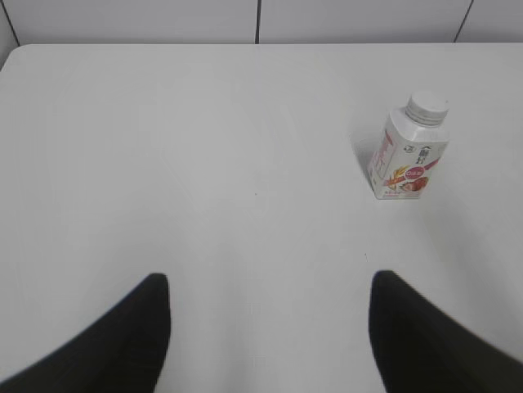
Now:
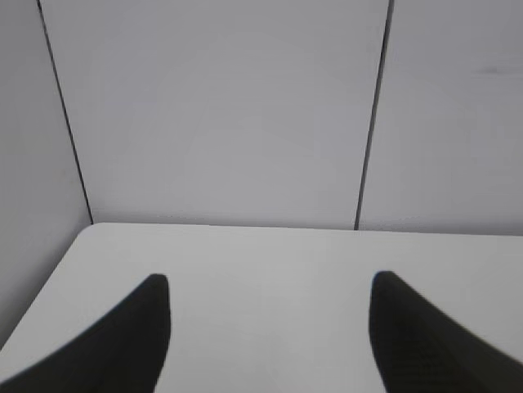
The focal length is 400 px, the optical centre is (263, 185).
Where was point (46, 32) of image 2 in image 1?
out of view
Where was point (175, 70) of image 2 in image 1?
out of view
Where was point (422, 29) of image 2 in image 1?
out of view
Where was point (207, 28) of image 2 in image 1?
out of view
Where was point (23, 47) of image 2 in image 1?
out of view
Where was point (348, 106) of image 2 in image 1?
out of view
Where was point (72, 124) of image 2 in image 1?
out of view
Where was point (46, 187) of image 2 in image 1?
out of view
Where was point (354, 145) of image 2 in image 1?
out of view
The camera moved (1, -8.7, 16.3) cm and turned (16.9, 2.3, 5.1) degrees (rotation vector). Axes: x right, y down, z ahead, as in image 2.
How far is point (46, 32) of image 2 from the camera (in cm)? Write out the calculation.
Same point in image 1: out of view, so can't triangulate
Estimated depth ≈ 47.9 cm
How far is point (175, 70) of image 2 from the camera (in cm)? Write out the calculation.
Same point in image 1: out of view, so can't triangulate
Estimated depth ≈ 49.2 cm
